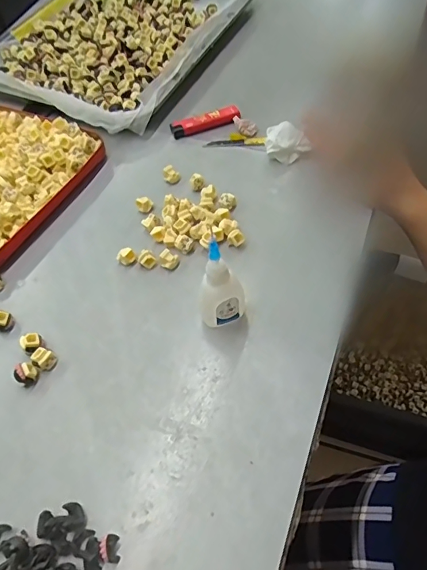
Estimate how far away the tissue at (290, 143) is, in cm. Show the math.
Endpoints: (268, 127), (292, 163)
True size ≈ 4.5 cm
Size in the image = √((292 - 268)² + (163 - 127)²) = 43 px
Focal length ≈ 440 px
Distance = focal length × true size / size in the image = 440 × 4.5 / 43 = 46.0 cm
